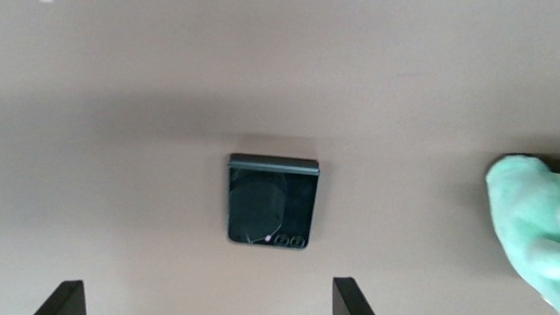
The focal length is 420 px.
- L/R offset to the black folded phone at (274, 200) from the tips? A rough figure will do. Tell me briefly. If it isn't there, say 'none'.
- Something like 42mm right.
